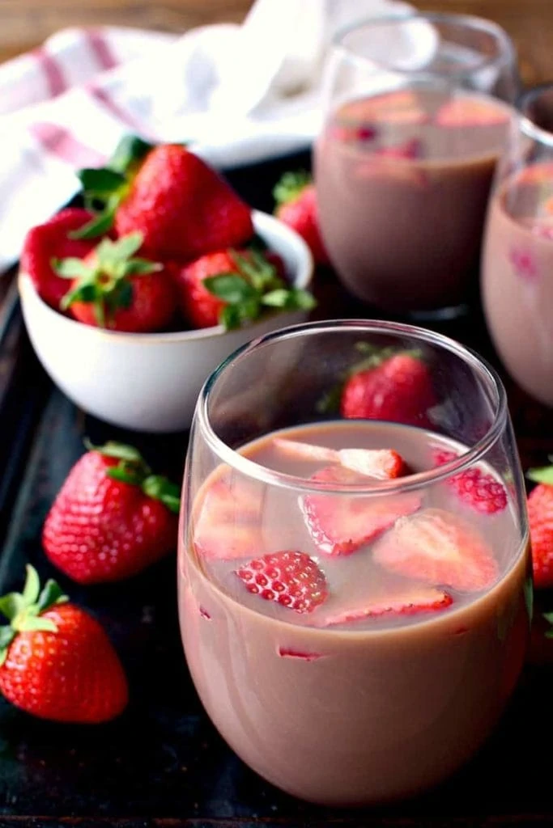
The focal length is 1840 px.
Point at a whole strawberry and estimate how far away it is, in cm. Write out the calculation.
Position in the image: (170, 204)
Opposite edges: (82, 180), (253, 227)
Apparent span = √((253 − 82)² + (227 − 180)²) = 177 px
Real span ≈ 6.4 cm
Depth = focal length × real span ÷ apparent span = 1840 × 6.4 ÷ 177 = 66.5 cm
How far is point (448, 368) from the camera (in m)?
0.519
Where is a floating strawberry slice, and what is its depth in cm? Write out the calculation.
Position in the image: (396, 606)
Opposite edges: (325, 619), (449, 594)
Apparent span = √((449 − 325)² + (619 − 594)²) = 126 px
Real span ≈ 3.2 cm
Depth = focal length × real span ÷ apparent span = 1840 × 3.2 ÷ 126 = 46.7 cm
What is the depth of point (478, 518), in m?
0.484
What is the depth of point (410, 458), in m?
0.523
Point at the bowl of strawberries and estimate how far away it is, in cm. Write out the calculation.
Position in the image: (156, 285)
Opposite edges: (46, 369), (255, 210)
Apparent span = √((255 − 46)² + (369 − 210)²) = 263 px
Real span ≈ 9.4 cm
Depth = focal length × real span ÷ apparent span = 1840 × 9.4 ÷ 263 = 65.8 cm
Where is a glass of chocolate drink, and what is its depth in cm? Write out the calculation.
Position in the image: (354, 559)
Opposite edges: (350, 323), (357, 804)
Apparent span = √((357 − 350)² + (804 − 323)²) = 481 px
Real span ≈ 12.6 cm
Depth = focal length × real span ÷ apparent span = 1840 × 12.6 ÷ 481 = 48.2 cm
